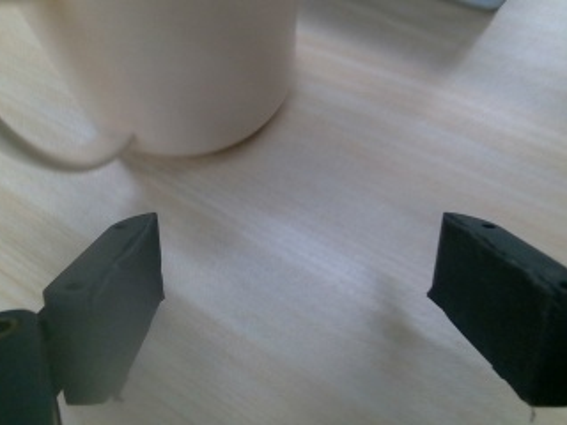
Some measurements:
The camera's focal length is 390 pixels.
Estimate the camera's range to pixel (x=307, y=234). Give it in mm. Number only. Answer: 133
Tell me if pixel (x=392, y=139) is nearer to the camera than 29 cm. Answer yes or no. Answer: yes
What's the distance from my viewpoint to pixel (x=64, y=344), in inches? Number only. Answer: 2.5
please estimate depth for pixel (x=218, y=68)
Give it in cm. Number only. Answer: 10.6
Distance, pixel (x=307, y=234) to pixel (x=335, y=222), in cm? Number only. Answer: 1.1
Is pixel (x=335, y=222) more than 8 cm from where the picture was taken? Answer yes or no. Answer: yes
